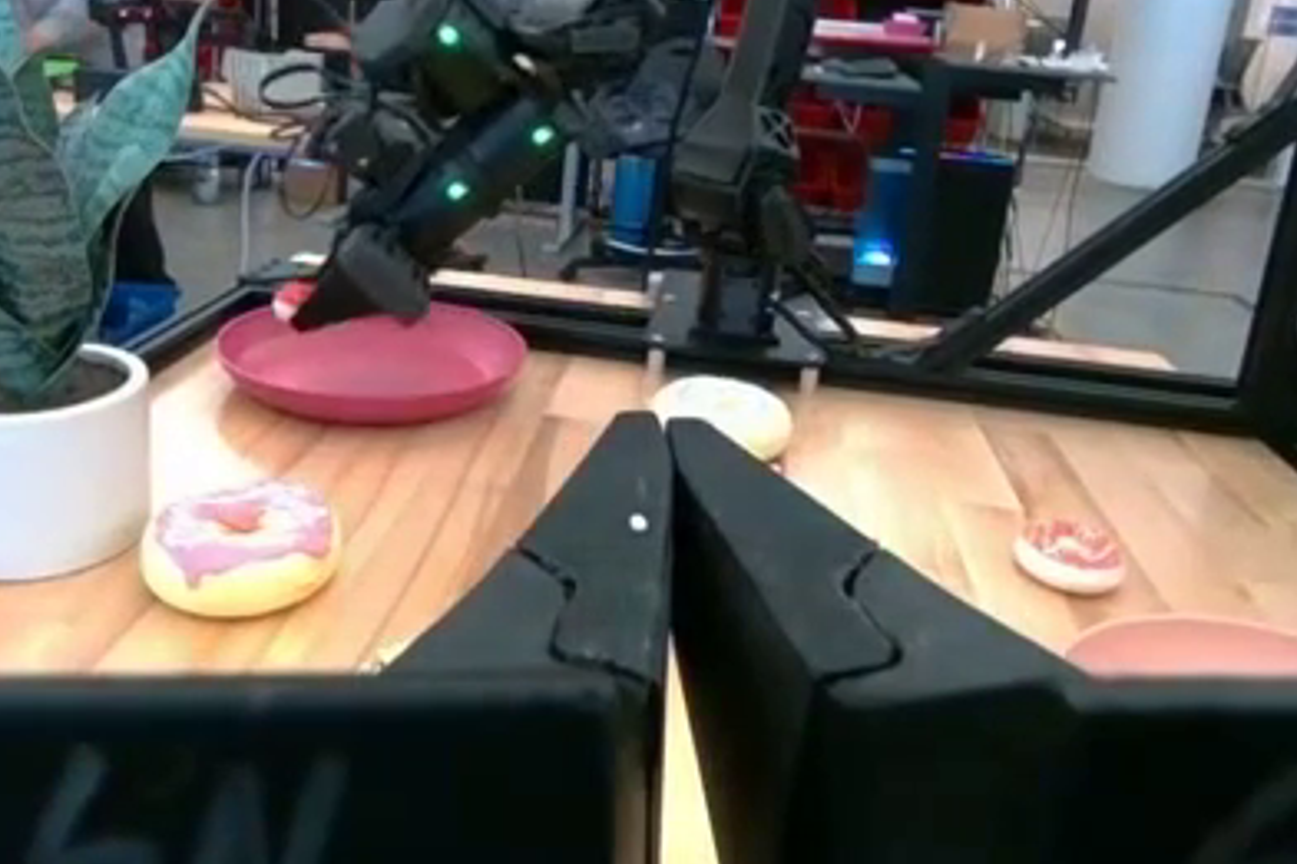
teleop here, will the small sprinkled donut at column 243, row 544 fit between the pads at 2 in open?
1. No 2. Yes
1
